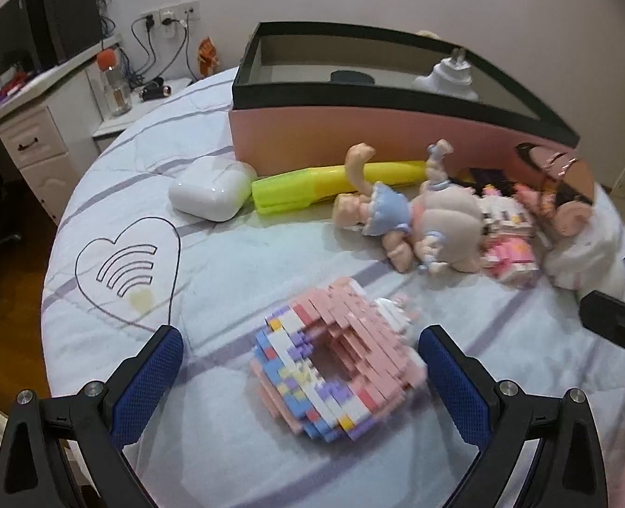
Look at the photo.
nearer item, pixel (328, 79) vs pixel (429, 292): pixel (429, 292)
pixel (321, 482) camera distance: 0.08 m
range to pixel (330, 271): 0.13 m
